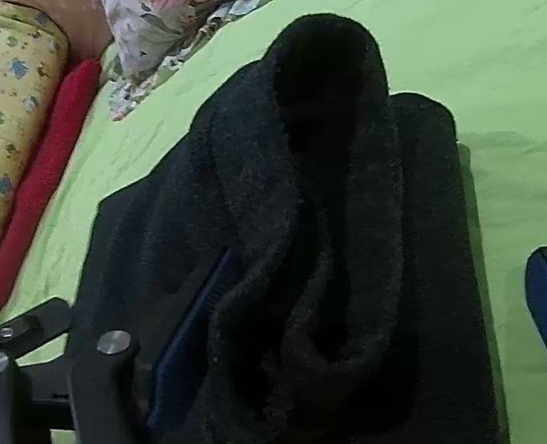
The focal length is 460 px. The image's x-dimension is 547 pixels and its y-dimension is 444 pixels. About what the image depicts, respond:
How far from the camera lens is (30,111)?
2.285ft

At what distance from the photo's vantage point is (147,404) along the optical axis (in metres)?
0.08

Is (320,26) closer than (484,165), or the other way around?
(320,26)

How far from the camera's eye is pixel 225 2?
1.503 ft

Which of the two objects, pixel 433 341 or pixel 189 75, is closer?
pixel 433 341

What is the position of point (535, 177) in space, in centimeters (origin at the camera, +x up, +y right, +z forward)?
(1.2, 8.3, 12.8)

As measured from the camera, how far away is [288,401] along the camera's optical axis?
3.88 inches

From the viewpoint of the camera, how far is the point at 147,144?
461 mm

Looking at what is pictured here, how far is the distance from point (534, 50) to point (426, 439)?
0.15 metres

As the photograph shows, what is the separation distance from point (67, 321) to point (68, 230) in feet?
1.15

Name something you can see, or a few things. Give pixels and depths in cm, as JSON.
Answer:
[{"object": "rolled blanket", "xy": [45, 183], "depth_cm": 66.4}]

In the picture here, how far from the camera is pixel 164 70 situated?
515mm

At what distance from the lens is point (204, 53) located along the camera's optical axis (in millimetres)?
461

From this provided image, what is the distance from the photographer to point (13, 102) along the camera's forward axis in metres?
0.68

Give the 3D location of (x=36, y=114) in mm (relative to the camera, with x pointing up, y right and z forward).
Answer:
(159, -423, 707)

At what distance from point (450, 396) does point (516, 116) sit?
0.10m

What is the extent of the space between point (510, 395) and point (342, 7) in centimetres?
29.2

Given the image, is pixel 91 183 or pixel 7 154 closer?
pixel 91 183
